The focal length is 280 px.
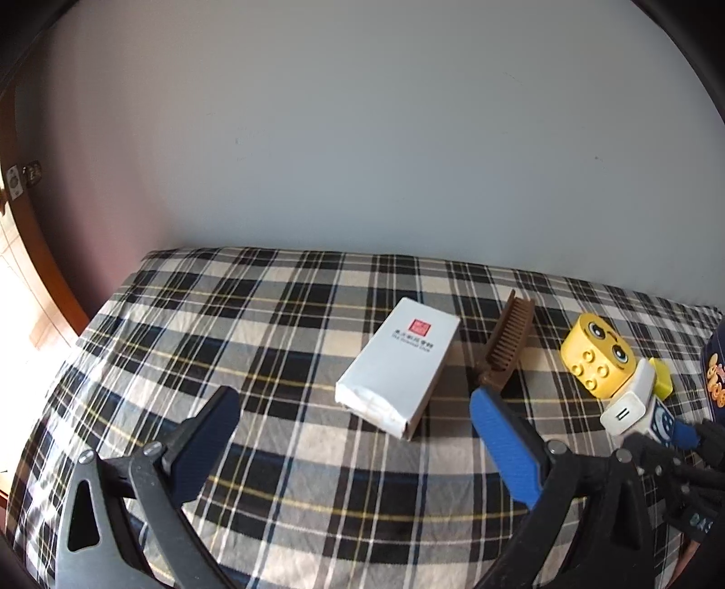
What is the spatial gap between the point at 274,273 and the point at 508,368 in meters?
0.201

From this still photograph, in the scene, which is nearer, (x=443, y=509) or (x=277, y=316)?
(x=443, y=509)

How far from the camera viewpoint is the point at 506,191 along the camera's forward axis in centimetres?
21.0

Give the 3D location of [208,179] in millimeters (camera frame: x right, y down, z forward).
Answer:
(-156, -139, 243)

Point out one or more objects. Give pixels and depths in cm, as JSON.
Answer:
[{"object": "plaid cloth", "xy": [227, 326], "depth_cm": 19.3}]

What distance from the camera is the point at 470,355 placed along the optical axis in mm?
171

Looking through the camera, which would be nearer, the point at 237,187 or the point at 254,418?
the point at 254,418

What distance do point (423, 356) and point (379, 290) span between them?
0.090 meters

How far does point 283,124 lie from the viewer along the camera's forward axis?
203mm

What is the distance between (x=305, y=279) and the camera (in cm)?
23.2

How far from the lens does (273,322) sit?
0.644 feet

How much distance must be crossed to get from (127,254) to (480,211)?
48.7 cm

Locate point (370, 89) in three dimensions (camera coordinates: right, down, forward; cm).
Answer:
(1.3, -18.3, 17.6)

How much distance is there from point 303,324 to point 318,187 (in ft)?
0.430

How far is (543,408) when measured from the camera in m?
0.136

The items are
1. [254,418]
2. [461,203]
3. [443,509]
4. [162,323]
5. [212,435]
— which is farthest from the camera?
[461,203]

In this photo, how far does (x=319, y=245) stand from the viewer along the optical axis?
27.5 cm

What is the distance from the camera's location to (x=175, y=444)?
0.203 feet
